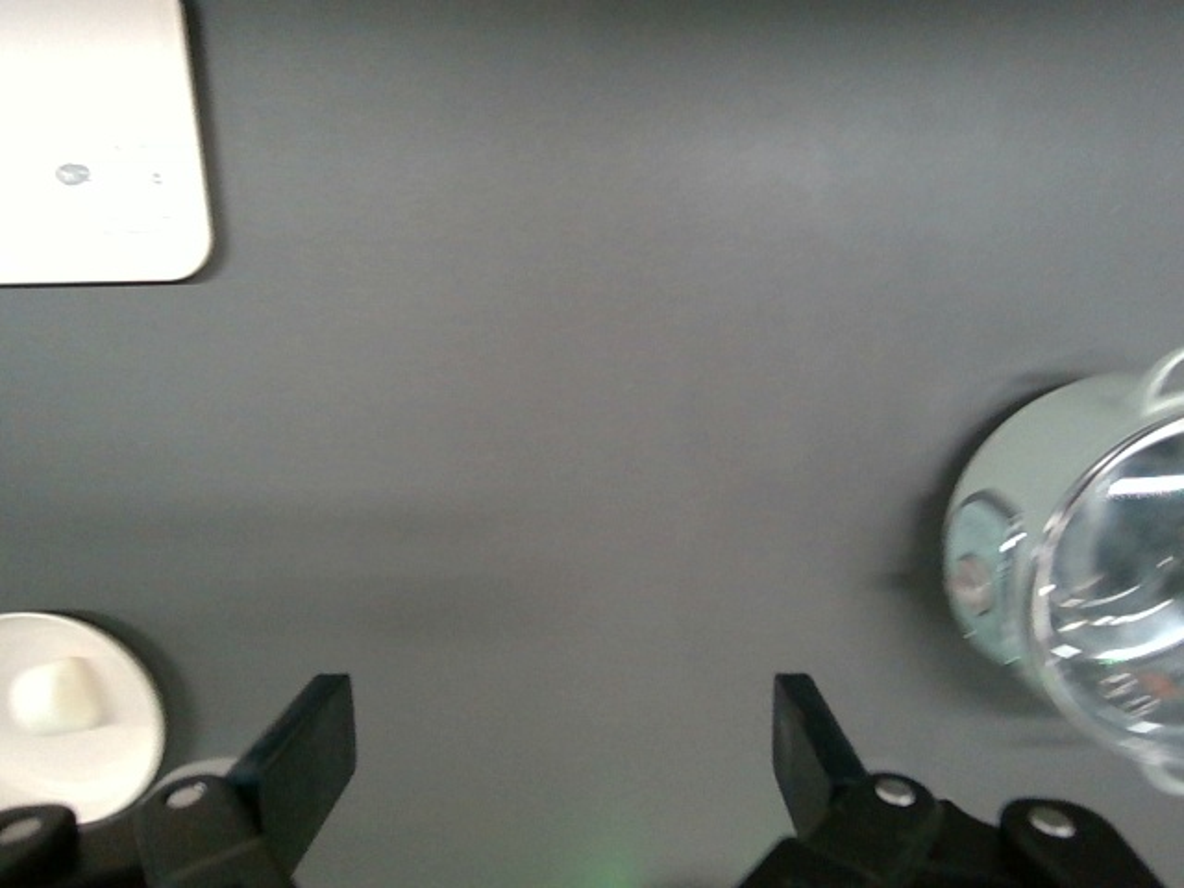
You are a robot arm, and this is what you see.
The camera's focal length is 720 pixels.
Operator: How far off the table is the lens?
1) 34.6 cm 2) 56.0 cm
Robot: 2)
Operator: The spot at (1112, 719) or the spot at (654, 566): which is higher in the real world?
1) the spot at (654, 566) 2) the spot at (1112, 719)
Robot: 2)
